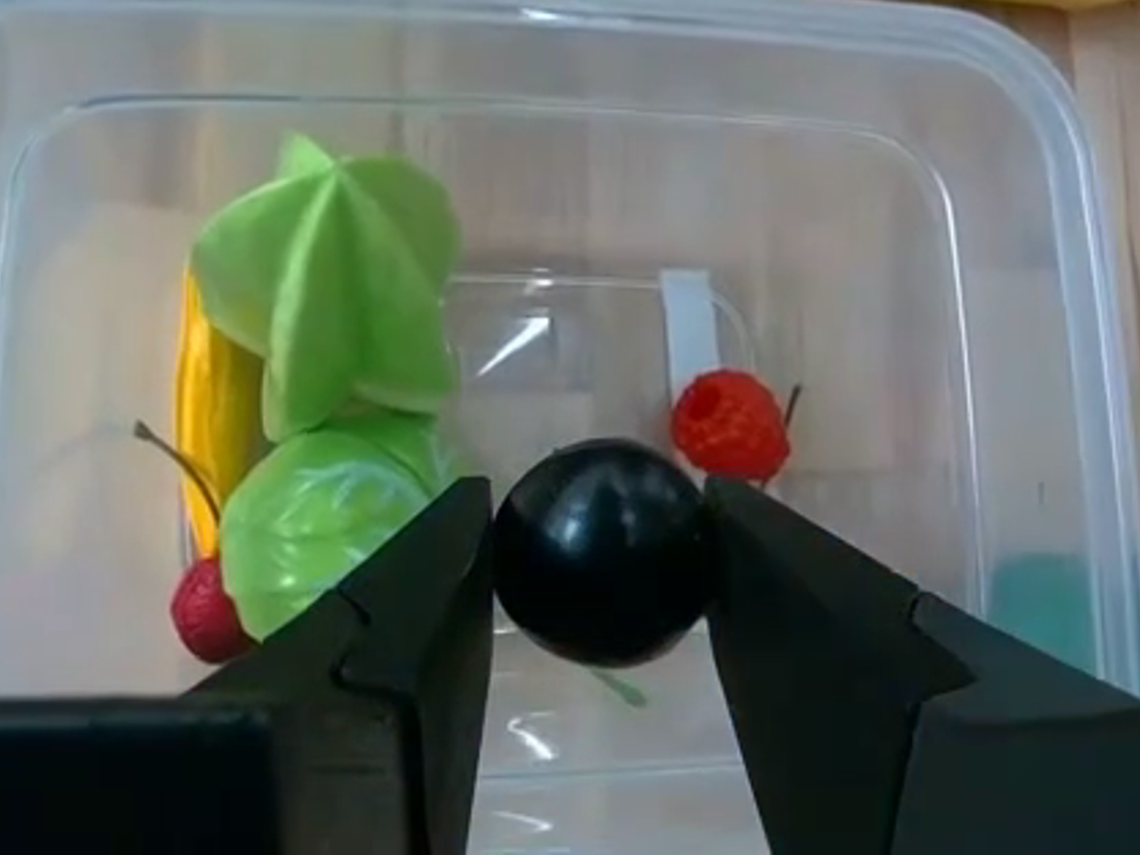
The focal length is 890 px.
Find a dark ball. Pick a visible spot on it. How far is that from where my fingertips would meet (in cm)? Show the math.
Where the fingertips would meet: at (614, 526), depth ≈ 11.0 cm
Dark ball: at (601, 524), depth ≈ 9.4 cm
Ahead = object depth - fingertip depth = 9.4 - 11.0 = -1.6 cm
Right of the fingertips ≈ -0.3 cm
Down from the fingertips ≈ -0.3 cm
Straight-line distance = √(ahead² + right² + down²) = √((-1.6)² + (-0.3)² + (-0.3)²) = 1.7 cm
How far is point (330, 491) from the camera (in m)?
0.145
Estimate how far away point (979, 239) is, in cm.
22.1
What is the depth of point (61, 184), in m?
0.182
